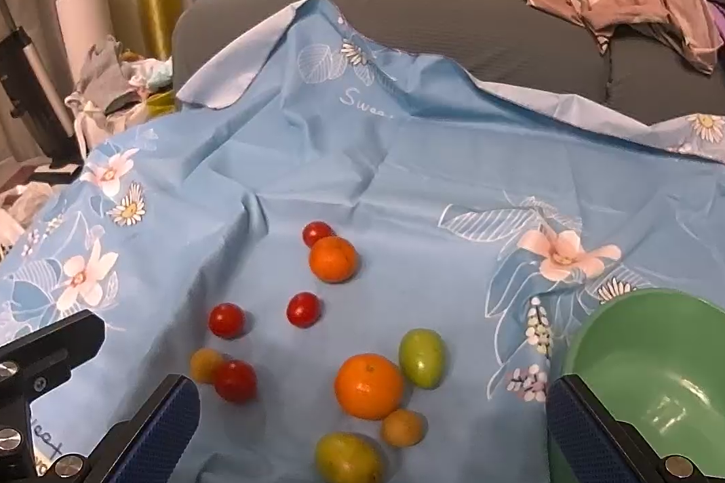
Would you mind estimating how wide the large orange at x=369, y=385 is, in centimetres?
4.5 centimetres
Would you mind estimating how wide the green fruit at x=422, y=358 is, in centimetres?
3.3 centimetres
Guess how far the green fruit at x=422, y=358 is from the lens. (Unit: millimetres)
280 millimetres
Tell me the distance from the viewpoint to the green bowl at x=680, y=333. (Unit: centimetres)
26.0 centimetres
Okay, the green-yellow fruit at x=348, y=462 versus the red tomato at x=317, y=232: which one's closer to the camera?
the green-yellow fruit
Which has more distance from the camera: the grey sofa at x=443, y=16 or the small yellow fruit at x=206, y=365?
the grey sofa
